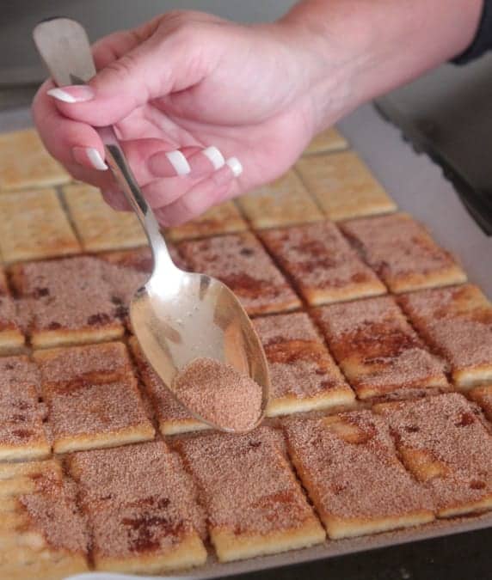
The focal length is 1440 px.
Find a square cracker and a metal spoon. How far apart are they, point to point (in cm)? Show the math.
Square cracker: at (249, 495), depth: about 50.3 cm
Metal spoon: at (171, 290), depth: about 55.0 cm
Difference across the image: about 7.8 cm
Depth difference = 55.0 - 50.3 = 4.7 cm
Total distance = sqrt(difference across the image^2 + depth difference^2) = sqrt(7.8^2 + 4.7^2) = 9.1 cm
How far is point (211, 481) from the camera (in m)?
0.508
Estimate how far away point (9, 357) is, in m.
0.570
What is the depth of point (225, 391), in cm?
51.4
